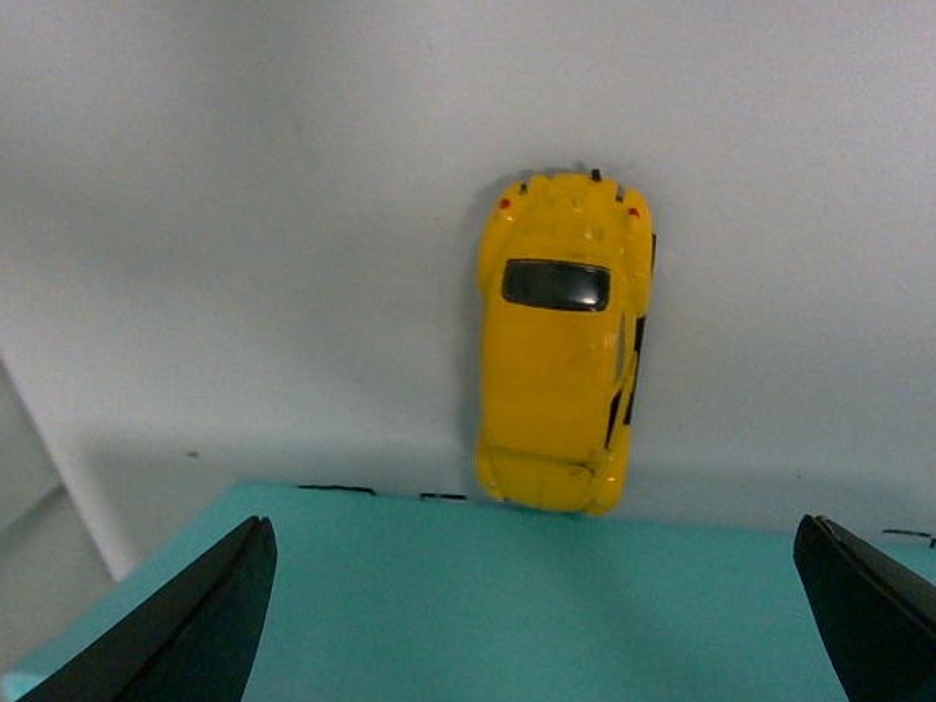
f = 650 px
What's the remaining forward stroke to the toy? About 0.067m
Which direction and how far sideways to align the fingertips with the toy? 0.015m to the right
